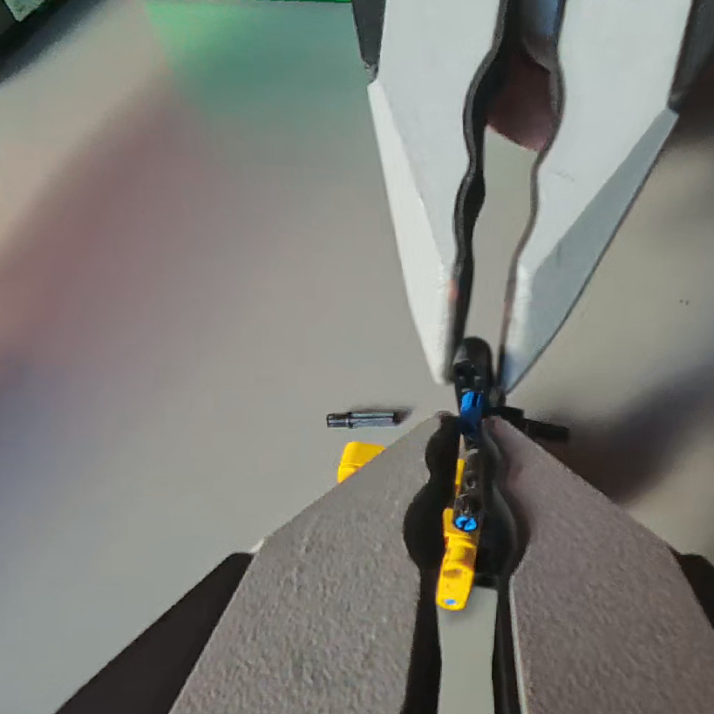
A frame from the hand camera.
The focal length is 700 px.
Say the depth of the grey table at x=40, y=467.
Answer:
28.1 cm
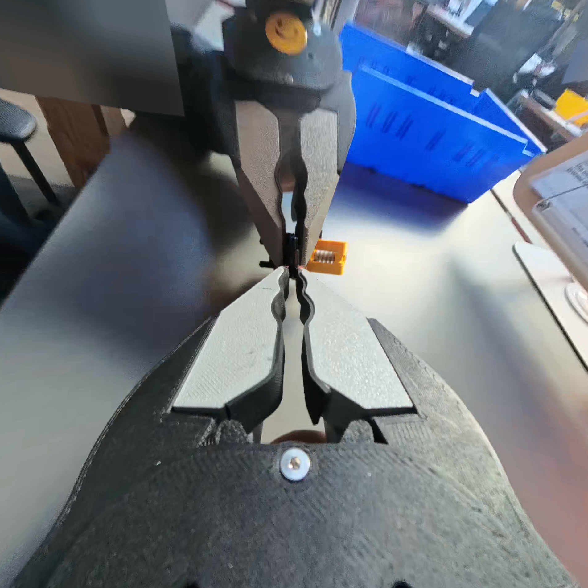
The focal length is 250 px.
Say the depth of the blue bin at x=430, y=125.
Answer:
31.6 cm
